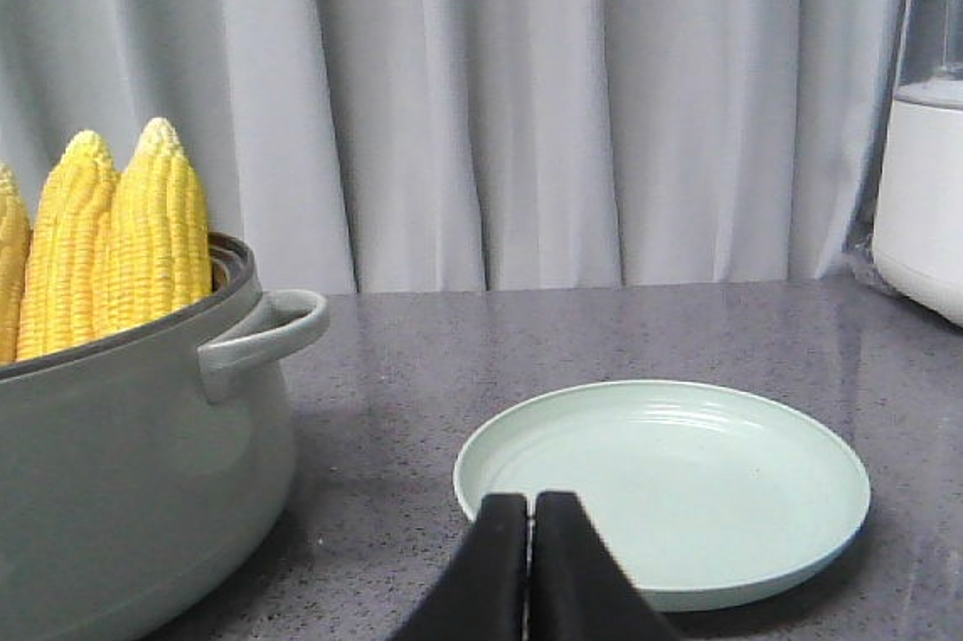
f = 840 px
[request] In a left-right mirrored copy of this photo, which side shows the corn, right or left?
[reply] Right
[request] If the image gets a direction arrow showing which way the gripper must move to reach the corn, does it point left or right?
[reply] Left
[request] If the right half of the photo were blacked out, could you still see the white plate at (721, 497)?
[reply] No
